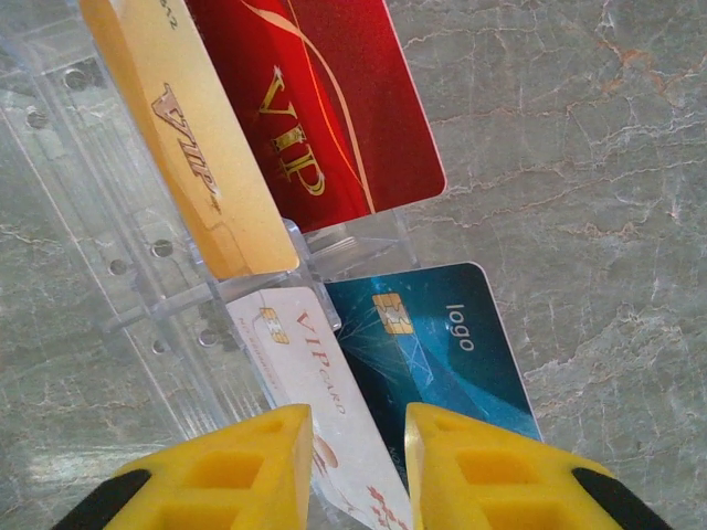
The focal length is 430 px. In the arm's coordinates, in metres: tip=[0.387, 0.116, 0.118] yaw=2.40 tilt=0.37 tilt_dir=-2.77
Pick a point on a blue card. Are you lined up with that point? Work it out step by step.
Blue card: pixel (421, 336)
Going straight down, the gripper lands at: (347, 390)
Error right in the image ≈ 0.016 m
Error up in the image ≈ 0.017 m
Image right, in the arm's axes = (cos(yaw), sin(yaw)) = (cos(2.40), sin(2.40)) = (-0.737, 0.675)
Image up, in the arm's axes = (-sin(yaw), cos(yaw)) = (-0.675, -0.737)
Move = error right · image right + error up · image up = 0.016 · (-0.737, 0.675) + 0.017 · (-0.675, -0.737) = (-0.023, -0.002) m
Goal = tip + move = (0.387, 0.116) + (-0.023, -0.002) = (0.364, 0.114) m
Length of the move = √((-0.023)² + (-0.002)²) = 0.023 m
Lined up (within 0.02 m)? 0.023 ≥ 0.02, so no
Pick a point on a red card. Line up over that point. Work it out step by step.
Red card: pixel (329, 177)
Going straight down, the gripper lands at: (347, 390)
Error right in the image ≈ -0.004 m
Error up in the image ≈ 0.053 m
Image right, in the arm's axes = (cos(yaw), sin(yaw)) = (cos(2.40), sin(2.40)) = (-0.737, 0.675)
Image up, in the arm's axes = (-sin(yaw), cos(yaw)) = (-0.675, -0.737)
Move = error right · image right + error up · image up = -0.004 · (-0.737, 0.675) + 0.053 · (-0.675, -0.737) = (-0.033, -0.042) m
Goal = tip + move = (0.387, 0.116) + (-0.033, -0.042) = (0.354, 0.074) m
Length of the move = √((-0.033)² + (-0.042)²) = 0.053 m
Lined up already (within 0.02 m)? 0.053 ≥ 0.02, so no
